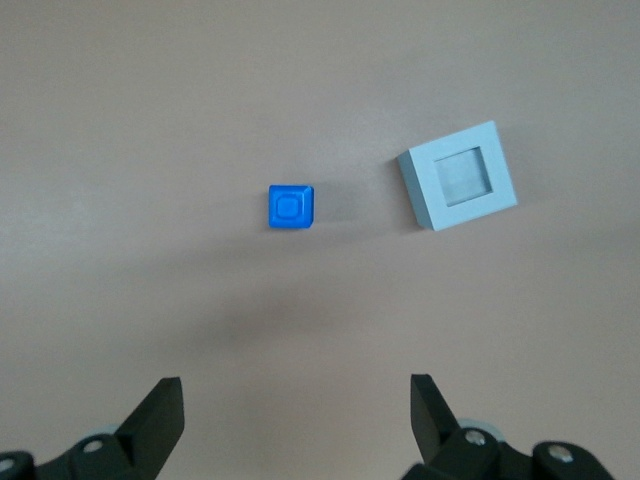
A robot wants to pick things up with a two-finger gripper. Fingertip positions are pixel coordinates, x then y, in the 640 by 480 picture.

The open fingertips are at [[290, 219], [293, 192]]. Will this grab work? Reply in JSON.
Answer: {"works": false, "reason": "too_narrow"}

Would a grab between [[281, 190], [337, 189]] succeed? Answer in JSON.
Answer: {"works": false, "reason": "finger_hits_object"}

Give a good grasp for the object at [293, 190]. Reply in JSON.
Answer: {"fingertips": [[262, 206], [323, 206]]}

